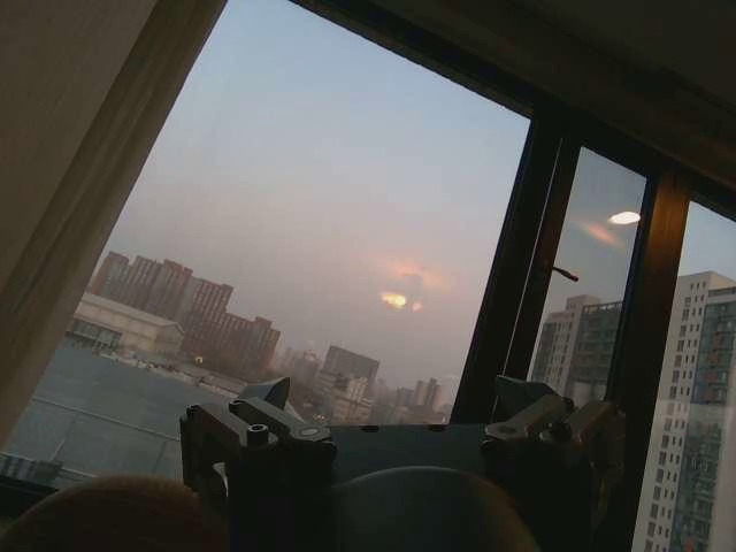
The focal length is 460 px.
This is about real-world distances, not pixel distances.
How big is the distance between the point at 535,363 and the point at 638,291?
404 millimetres

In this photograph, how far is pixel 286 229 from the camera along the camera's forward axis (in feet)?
3.666

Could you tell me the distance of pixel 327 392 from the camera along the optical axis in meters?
1.113

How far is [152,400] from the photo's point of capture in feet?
3.294

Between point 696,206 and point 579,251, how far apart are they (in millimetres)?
474

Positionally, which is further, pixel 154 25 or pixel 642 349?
pixel 642 349

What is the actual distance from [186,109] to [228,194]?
0.222 metres

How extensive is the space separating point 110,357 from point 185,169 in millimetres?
451

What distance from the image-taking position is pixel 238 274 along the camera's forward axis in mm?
1076

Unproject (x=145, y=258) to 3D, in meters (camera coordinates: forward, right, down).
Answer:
(1.023, -0.504, -0.059)

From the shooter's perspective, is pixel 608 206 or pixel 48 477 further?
pixel 608 206

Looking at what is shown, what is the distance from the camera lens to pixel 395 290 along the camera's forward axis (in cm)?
118.4

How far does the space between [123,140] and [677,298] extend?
5.139 ft

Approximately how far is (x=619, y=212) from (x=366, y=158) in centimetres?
80.1

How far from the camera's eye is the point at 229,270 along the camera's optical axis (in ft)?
3.513

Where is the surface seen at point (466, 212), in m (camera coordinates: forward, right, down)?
(1.261, 0.265, -0.198)

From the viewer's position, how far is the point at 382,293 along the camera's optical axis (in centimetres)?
117.3

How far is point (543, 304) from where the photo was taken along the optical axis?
128.5cm

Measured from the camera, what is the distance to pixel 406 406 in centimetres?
116.7

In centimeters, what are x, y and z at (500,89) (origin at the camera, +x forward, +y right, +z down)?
(130.0, 37.3, -55.7)
